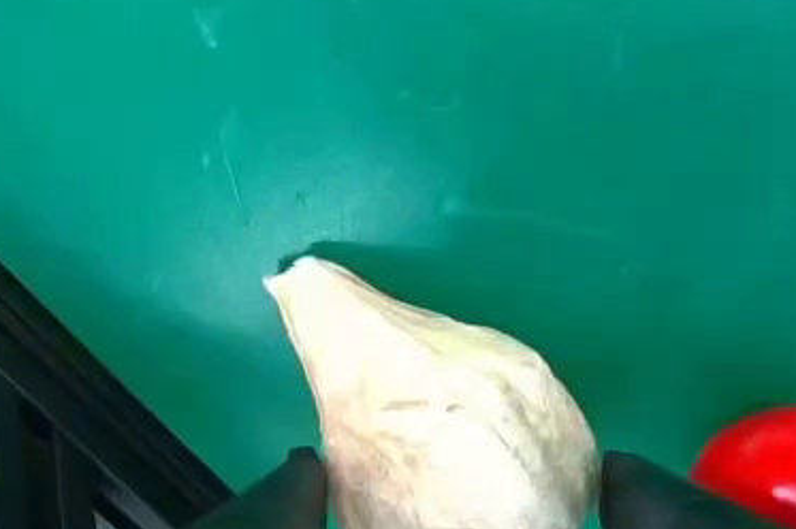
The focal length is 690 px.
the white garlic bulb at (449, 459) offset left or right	0.3 centimetres left.
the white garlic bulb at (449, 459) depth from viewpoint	10.1 centimetres.
